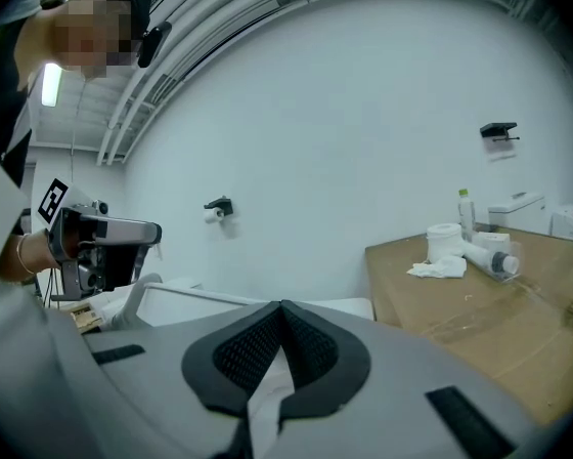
Question: Guess how far the spot at pixel (179,186) is from the lens. Report lengths in mm.
Answer: 1156mm.

Question: Out of the spot at pixel (183,135) and the spot at pixel (160,173), which is closer in?
Answer: The spot at pixel (183,135).

Question: In the actual world, the spot at pixel (384,157) is how far from the spot at pixel (287,129)? Report lengths in mm.
Answer: 530mm.

